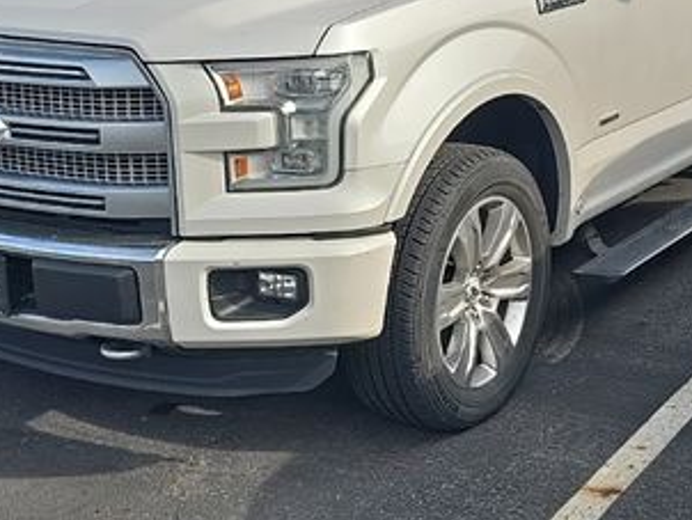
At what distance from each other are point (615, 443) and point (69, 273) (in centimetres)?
165

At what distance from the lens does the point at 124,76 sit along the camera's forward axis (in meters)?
3.43

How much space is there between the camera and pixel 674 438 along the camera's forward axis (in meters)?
4.00

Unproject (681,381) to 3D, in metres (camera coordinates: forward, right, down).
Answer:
(4.41, 1.10, 0.40)

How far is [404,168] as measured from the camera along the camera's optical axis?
11.7 ft

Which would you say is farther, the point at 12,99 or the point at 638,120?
the point at 638,120

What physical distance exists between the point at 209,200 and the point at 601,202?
1705mm

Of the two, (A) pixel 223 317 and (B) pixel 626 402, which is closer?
(A) pixel 223 317

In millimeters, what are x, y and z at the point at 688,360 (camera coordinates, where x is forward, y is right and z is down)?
(4575, 1165, 343)

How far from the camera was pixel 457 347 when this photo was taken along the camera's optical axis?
4.06 meters

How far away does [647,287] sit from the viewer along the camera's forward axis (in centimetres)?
534

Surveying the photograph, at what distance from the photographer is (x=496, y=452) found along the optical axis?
397cm

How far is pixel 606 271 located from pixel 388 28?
1.29 metres

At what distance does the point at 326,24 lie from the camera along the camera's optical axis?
344 centimetres

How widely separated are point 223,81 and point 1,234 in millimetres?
783

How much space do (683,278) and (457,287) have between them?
1773mm

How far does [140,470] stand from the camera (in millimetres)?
3989

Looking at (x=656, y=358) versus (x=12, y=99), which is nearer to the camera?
(x=12, y=99)

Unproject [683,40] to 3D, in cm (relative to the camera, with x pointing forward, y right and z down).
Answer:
(489, 123, -80)

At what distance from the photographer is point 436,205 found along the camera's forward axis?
3.75 m

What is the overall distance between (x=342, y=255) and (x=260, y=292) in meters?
0.23
